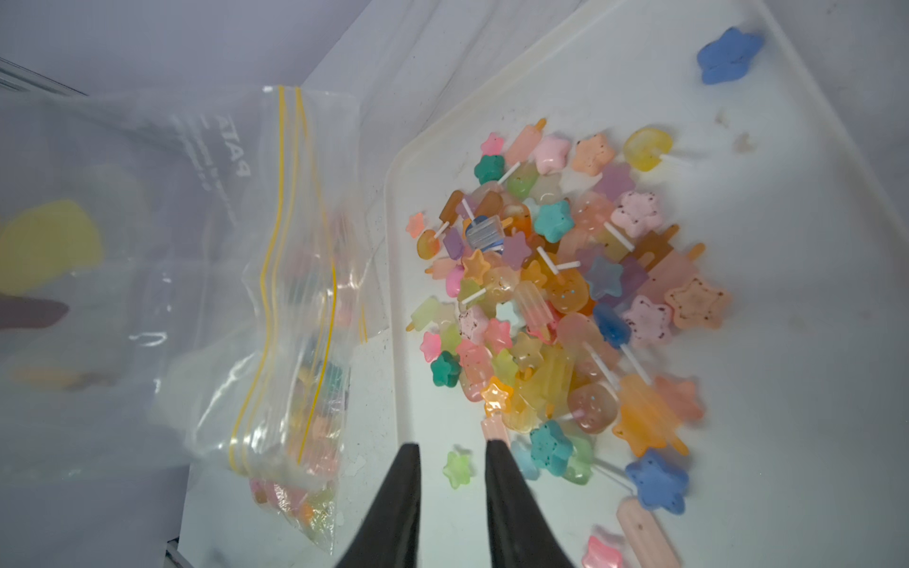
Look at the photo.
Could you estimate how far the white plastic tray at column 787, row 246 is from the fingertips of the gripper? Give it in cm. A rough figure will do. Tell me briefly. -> Approximately 16 cm.
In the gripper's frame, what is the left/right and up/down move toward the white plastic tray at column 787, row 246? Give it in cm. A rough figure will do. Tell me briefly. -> Move 14 cm right and 4 cm up.
